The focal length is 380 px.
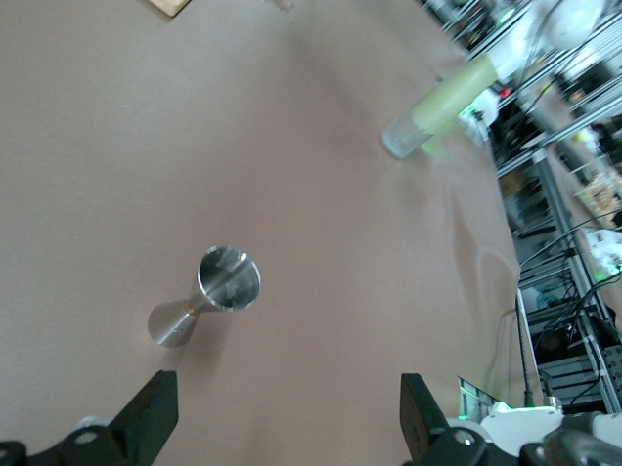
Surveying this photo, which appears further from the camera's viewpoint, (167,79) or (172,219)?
(167,79)

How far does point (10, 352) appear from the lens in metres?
0.262

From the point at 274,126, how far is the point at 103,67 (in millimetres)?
231

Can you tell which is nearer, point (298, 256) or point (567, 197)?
point (298, 256)

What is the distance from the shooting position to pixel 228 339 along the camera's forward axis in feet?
1.205

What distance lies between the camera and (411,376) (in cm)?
14.2

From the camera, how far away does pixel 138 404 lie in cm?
12.2

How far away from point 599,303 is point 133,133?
4.863 feet

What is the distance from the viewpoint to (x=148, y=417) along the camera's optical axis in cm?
12.4

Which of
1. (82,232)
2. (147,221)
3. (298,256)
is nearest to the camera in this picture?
(82,232)

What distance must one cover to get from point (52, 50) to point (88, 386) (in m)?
0.342

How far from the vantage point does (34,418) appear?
25.4 centimetres

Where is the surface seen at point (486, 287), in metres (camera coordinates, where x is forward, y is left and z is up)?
(0.755, -0.354, -0.110)

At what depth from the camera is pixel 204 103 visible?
50.1cm

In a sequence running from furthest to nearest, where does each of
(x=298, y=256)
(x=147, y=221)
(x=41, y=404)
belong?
(x=298, y=256)
(x=147, y=221)
(x=41, y=404)

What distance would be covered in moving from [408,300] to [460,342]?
0.408ft

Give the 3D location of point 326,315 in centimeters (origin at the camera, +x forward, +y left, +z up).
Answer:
(45.9, -1.9, -10.0)

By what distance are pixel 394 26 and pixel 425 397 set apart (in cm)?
132.0

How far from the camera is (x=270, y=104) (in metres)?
0.592

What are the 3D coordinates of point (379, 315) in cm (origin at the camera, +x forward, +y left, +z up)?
(51.9, -9.5, -11.3)

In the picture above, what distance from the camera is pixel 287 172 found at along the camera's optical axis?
0.538 meters

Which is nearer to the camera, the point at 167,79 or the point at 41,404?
the point at 41,404

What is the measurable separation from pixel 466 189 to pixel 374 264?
0.498 m
